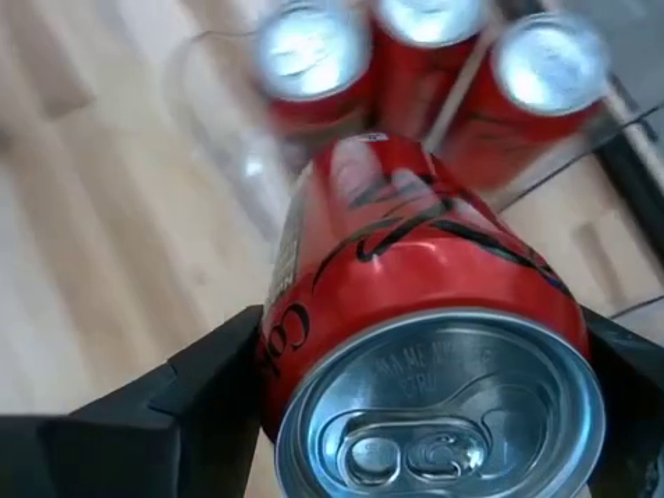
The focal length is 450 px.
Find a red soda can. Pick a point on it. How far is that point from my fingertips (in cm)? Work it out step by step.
Where the fingertips would meet: pixel (399, 327), depth: about 10.9 cm
Red soda can: pixel (313, 38), depth: about 21.6 cm
Ahead = object depth - fingertip depth = 21.6 - 10.9 = 10.7 cm
Right of the fingertips: about -3.1 cm
Down from the fingertips: about -12.1 cm
Distance = sqrt(ahead^2 + right^2 + down^2) = sqrt(10.7^2 + (-3.1)^2 + (-12.1)^2) = 16.4 cm
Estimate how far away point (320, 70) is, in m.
0.214
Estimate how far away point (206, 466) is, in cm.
7.1
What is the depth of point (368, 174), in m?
0.101
